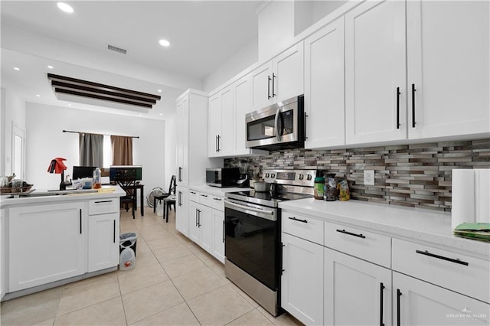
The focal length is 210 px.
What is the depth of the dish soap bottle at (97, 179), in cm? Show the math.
Edges: (97, 167), (97, 189)
Real size: about 28.8 cm
Apparent size = 189 - 167 = 22 px
Distance from the camera = focal length * real size / apparent size = 210 * 28.8 / 22 = 274.9 cm
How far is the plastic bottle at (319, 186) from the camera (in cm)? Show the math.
Edges: (319, 176), (319, 199)
Real size: about 20.4 cm
Apparent size = 199 - 176 = 23 px
Distance from the camera = focal length * real size / apparent size = 210 * 20.4 / 23 = 186.3 cm
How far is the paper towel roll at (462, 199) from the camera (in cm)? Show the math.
Edges: (453, 169), (453, 229)
Real size: about 27.6 cm
Apparent size = 229 - 169 = 60 px
Distance from the camera = focal length * real size / apparent size = 210 * 27.6 / 60 = 96.6 cm
